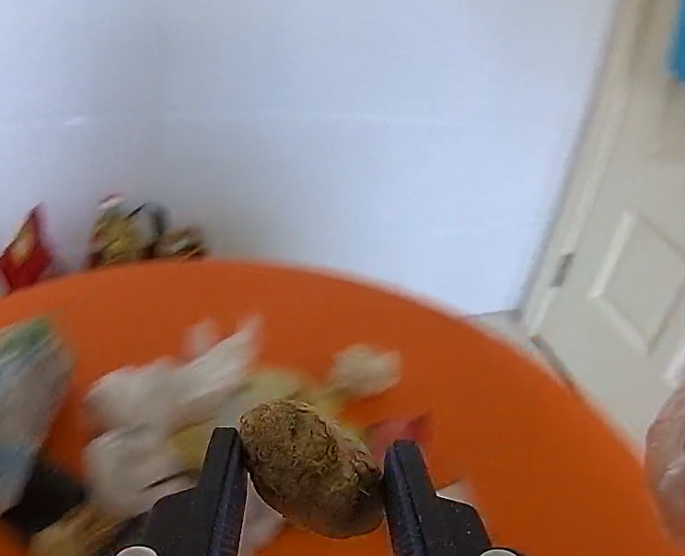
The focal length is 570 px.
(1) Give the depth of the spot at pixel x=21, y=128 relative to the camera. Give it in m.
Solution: 0.880 m
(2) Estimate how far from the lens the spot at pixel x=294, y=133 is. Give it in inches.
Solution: 41.6 in
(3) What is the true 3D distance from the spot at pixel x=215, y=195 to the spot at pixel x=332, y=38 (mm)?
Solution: 372 mm
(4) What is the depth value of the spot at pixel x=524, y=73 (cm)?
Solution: 112.6 cm
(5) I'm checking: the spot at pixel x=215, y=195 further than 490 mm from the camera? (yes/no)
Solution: Yes
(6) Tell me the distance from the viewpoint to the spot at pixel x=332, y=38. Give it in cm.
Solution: 97.6 cm
